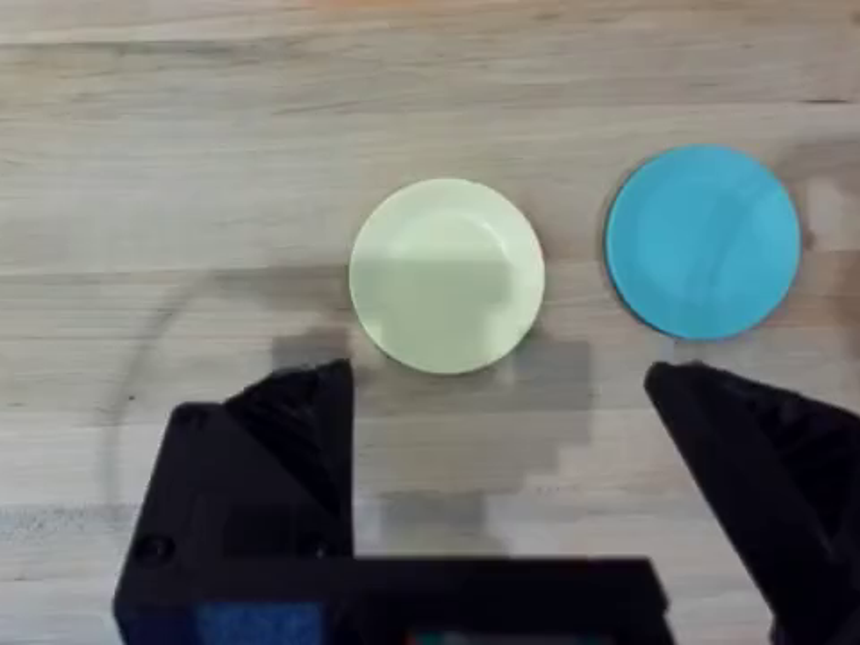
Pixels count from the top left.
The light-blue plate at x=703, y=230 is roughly 0.12 m across.
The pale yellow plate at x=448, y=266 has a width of 0.11 m.
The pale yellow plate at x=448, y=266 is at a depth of 0.39 m.
